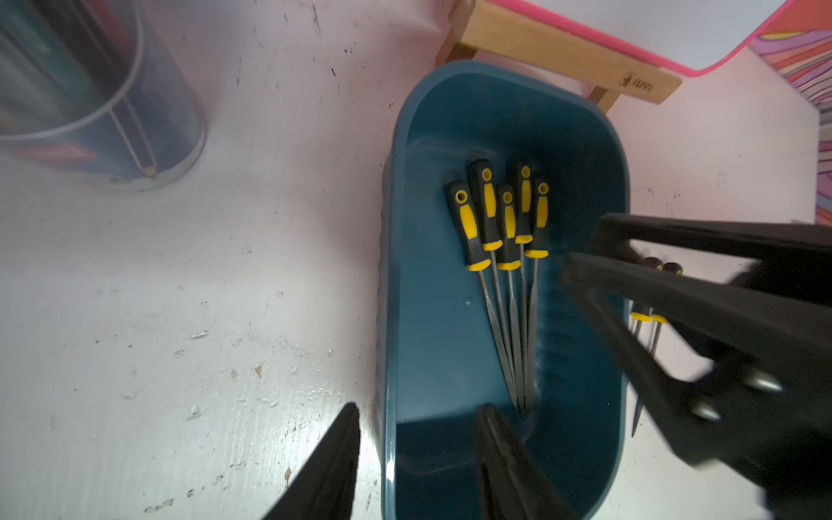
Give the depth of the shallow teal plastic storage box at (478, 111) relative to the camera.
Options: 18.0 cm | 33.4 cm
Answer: 18.0 cm
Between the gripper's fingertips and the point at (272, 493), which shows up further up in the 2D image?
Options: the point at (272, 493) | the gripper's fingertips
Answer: the gripper's fingertips
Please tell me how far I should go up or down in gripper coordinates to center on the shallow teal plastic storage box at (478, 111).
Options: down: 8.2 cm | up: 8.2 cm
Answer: up: 8.2 cm
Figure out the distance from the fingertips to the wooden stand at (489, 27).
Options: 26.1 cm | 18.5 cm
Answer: 18.5 cm
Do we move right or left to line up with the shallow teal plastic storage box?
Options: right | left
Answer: right
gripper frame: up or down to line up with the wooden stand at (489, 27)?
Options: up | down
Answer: up
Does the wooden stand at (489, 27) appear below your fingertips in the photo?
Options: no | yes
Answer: no
